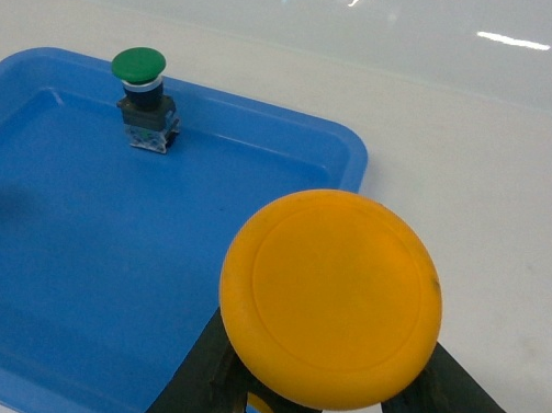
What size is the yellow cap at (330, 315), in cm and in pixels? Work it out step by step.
Real size ≈ 3.7 cm
Opposite edges: (330, 190), (330, 409)
Apparent size = 409 - 190 = 219 px
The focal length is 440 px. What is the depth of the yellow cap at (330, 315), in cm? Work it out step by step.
Depth = focal length * real size / apparent size = 440 * 3.7 / 219 = 7.4 cm
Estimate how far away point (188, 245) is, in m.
0.302
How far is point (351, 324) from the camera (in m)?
0.069
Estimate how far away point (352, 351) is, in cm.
6.7
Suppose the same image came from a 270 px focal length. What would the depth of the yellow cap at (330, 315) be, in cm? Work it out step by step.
Depth = focal length * real size / apparent size = 270 * 3.7 / 219 = 4.6 cm
